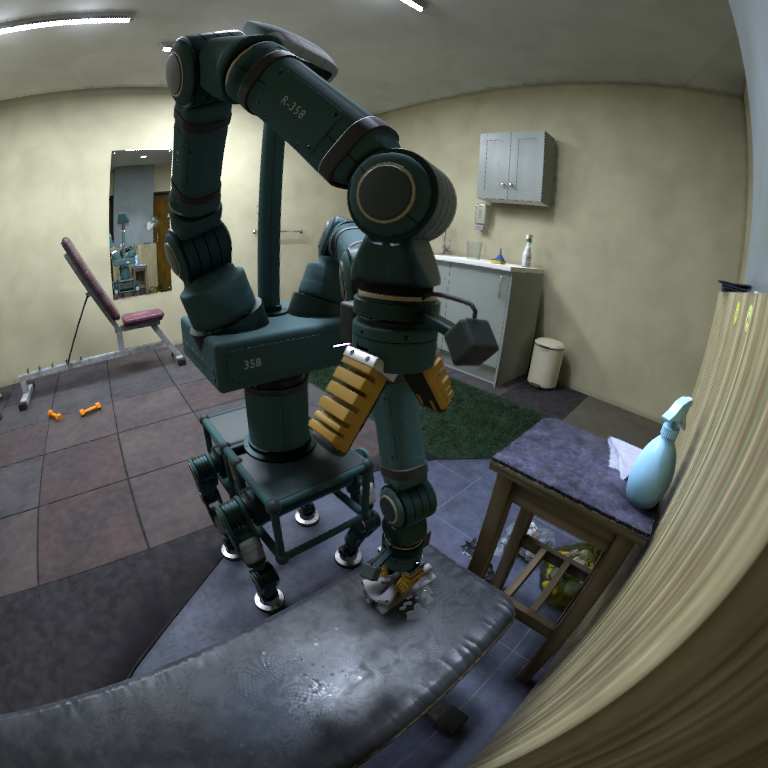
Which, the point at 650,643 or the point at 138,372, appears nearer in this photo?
the point at 650,643

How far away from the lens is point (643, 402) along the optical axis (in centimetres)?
231.2

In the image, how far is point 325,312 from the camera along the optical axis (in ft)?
2.566

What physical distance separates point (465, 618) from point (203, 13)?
3.066 meters

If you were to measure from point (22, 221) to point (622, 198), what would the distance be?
4829 mm

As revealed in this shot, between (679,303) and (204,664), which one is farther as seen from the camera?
(679,303)

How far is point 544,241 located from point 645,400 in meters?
1.502

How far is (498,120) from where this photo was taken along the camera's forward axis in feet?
8.366

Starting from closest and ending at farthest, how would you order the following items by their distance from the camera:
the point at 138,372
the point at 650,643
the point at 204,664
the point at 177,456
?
the point at 650,643 < the point at 204,664 < the point at 177,456 < the point at 138,372

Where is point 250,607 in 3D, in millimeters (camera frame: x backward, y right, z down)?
(-928, -412, 690)

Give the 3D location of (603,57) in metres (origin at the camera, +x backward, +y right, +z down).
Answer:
(-1.438, 1.496, -2.225)

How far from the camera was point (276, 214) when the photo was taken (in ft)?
2.340

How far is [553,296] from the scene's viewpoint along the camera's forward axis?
2.704 meters

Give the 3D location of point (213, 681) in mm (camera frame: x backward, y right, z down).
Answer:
(-379, -258, 451)

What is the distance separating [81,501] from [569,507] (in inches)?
71.03

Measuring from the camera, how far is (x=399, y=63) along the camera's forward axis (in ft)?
7.131

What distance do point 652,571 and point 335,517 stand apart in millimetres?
1194

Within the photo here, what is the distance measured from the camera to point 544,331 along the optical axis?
284.1 cm

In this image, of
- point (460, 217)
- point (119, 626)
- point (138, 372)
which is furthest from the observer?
point (460, 217)

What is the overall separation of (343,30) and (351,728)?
320.6 cm

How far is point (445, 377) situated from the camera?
342mm

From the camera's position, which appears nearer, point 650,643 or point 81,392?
point 650,643

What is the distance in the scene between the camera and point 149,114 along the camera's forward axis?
7.172 feet
